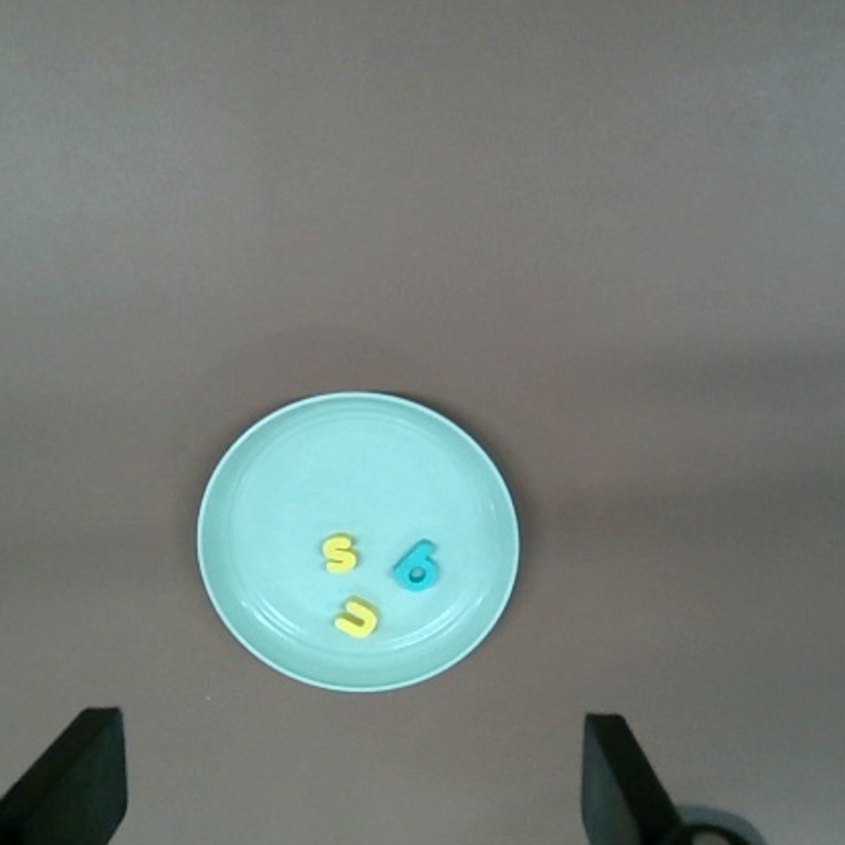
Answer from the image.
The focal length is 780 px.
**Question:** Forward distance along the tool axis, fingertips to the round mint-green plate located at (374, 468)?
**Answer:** 32.6 centimeters

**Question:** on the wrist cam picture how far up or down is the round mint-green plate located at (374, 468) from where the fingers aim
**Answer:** Up 0.8 centimeters

